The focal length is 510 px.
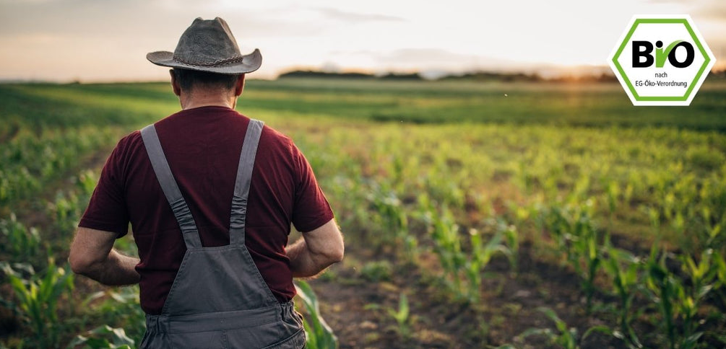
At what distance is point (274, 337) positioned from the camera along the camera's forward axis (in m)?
2.01

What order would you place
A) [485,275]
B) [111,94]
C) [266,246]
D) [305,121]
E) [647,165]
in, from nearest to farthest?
[266,246]
[485,275]
[647,165]
[305,121]
[111,94]

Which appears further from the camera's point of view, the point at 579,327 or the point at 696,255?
the point at 696,255

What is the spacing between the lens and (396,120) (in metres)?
36.1

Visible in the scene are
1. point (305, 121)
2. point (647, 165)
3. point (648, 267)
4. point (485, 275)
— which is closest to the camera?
point (648, 267)

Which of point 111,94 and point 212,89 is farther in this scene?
point 111,94

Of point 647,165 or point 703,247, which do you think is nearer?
point 703,247

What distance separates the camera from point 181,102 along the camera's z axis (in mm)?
2048

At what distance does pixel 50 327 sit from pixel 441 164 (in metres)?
8.57

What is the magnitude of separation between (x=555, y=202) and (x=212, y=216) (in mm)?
5473

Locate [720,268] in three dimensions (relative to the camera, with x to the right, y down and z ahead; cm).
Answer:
(310, 82, 448)

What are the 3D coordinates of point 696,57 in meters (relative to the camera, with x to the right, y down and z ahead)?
(5.50, -1.93, 8.54)

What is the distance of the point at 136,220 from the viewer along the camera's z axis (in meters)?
1.94

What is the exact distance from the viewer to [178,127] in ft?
6.22

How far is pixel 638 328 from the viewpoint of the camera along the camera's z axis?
4.75 meters

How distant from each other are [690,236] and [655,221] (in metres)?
0.72

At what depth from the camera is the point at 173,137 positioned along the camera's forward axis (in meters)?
1.88

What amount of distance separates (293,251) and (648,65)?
337 inches

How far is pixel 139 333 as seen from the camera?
384 centimetres

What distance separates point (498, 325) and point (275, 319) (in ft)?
11.3

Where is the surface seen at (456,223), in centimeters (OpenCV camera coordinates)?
(147, 78, 805)

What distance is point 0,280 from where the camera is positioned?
5.72 m

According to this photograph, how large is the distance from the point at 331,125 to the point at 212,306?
2754 cm
